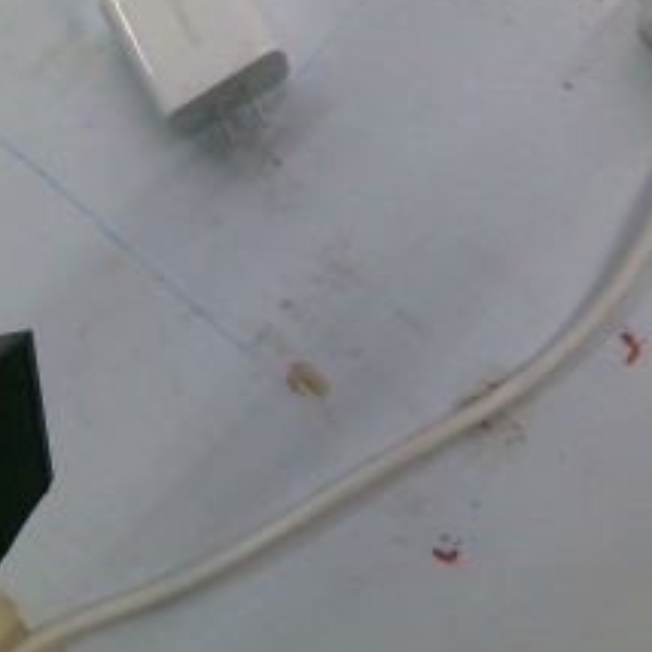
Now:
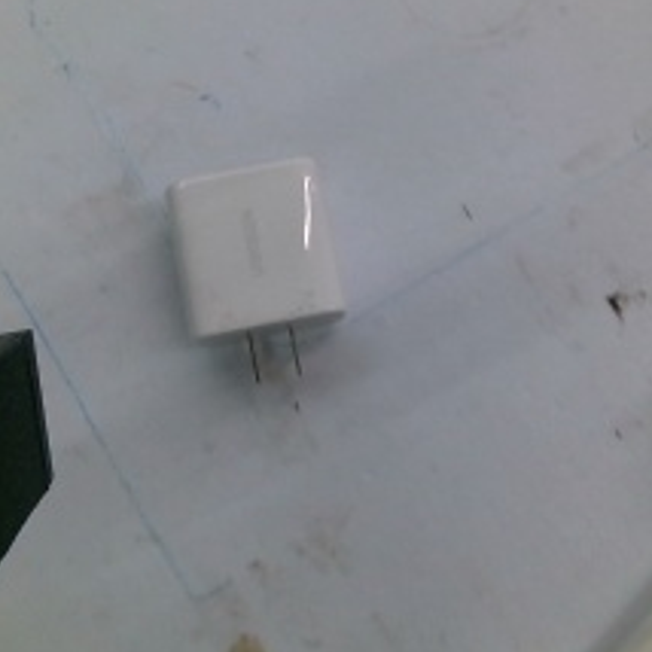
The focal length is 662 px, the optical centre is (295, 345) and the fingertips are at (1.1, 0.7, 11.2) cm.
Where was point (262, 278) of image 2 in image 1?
[202, 46]
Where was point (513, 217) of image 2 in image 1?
out of view
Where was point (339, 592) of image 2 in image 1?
[362, 303]
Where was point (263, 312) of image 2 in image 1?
[212, 74]
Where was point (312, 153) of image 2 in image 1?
out of view
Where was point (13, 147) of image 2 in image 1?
out of view
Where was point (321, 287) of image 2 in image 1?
[254, 35]
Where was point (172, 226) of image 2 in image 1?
[120, 44]
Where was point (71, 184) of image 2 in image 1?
[28, 46]
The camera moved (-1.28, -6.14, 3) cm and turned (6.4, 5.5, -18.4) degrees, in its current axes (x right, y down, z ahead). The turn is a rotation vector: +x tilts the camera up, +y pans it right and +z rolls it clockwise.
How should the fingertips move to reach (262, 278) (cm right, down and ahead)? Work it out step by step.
Match in image 1: (202, 46)
Lens distortion: small
Without the rotation = (202, 46) rotated by (-6.4, -5.5, 18.4) degrees = (228, 104)
Parallax in y = 104 - 278 = -174 px
Pixels from centre = 104 - 345 = -241 px
Depth = (focal length * move down - pixels from centre * move ahead) / parallax = (662 * (-6.14) - (-241) * 3) / (-174) = (-4064.68 - (-723)) / (-174) = -3341.68 / (-174) = 19.2 cm
Right of the camera = (x - centre x) * depth / focal length = (262 - 295) * 19.2 / 662 = -1.0 cm
Down from the camera = (y - centre y) * depth / focal length = (278 - 345) * 19.2 / 662 = -1.9 cm
Offset = (right, down, depth) - fingertips = (-1.0, -1.9, 19.2) - (1.1, 0.7, 11.2) = (-2.1, -2.6, 8.0) cm
Would closing now pinch that exact spot? no
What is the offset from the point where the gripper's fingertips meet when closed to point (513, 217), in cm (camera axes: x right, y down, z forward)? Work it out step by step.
Match in image 1: out of view, so can't triangulate
Depth by eye: about 22.2 cm
Right of the camera = (x - centre x) * depth / focal length = (513 - 295) * 22.2 / 662 = 7.3 cm
Down from the camera = (y - centre y) * depth / focal length = (217 - 345) * 22.2 / 662 = -4.3 cm
Offset = (right, down, depth) - fingertips = (7.3, -4.3, 22.2) - (1.1, 0.7, 11.2) = (6.2, -5.0, 11.0) cm
Would closing now pinch that exact spot? no
